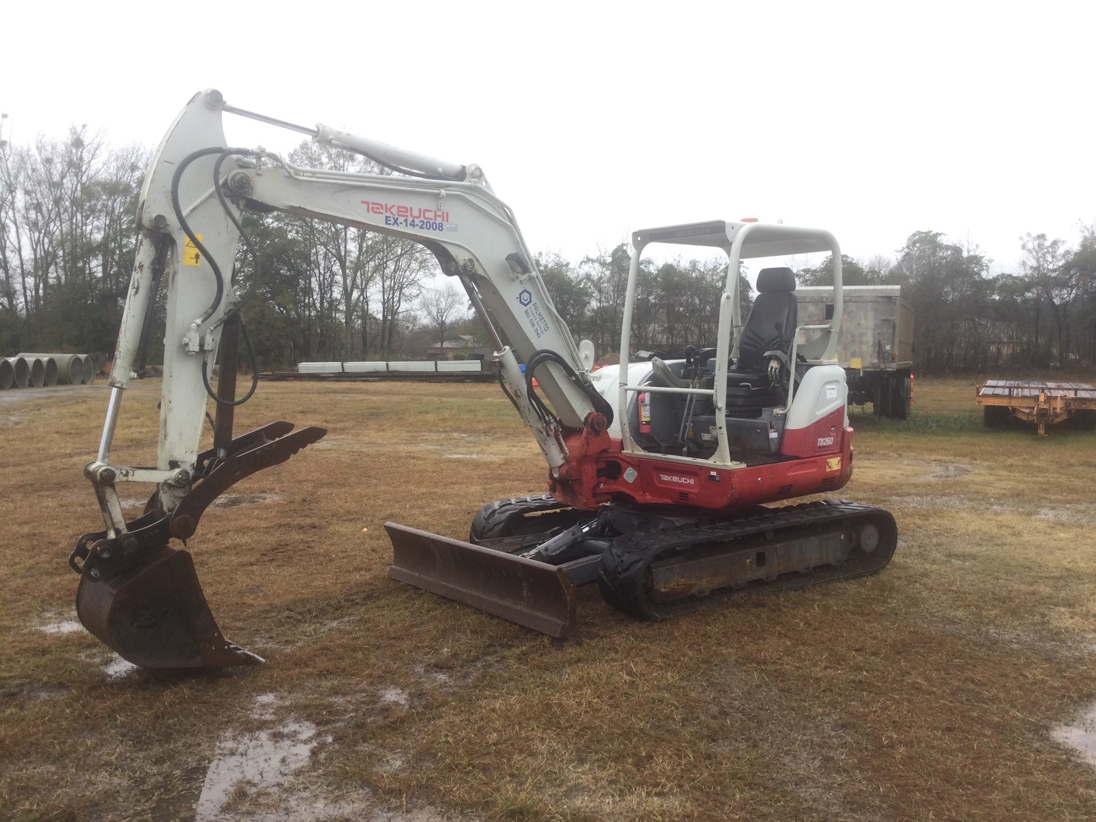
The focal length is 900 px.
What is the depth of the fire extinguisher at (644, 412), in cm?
656.4
